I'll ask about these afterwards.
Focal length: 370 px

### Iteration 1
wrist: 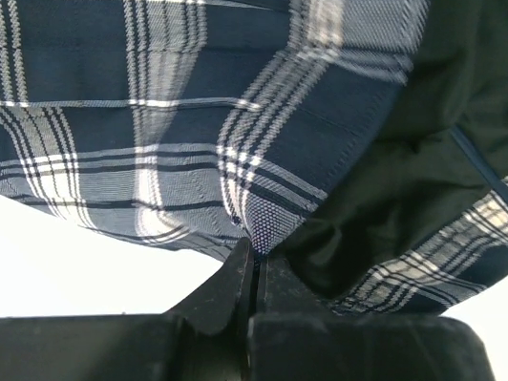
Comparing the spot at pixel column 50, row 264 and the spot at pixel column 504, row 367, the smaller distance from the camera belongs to the spot at pixel column 504, row 367.

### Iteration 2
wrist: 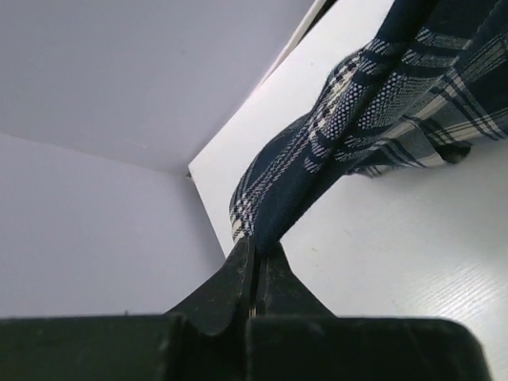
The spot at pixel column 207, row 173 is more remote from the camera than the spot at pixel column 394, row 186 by 9 inches.
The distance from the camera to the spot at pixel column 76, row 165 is 23 inches.
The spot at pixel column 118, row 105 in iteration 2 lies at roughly 23 inches from the camera.
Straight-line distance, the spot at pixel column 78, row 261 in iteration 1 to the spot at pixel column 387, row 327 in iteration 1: 12 inches.
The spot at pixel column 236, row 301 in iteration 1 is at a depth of 3 inches.
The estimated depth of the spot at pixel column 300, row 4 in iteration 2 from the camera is 24 inches.
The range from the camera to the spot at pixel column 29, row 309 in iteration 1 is 12 inches.
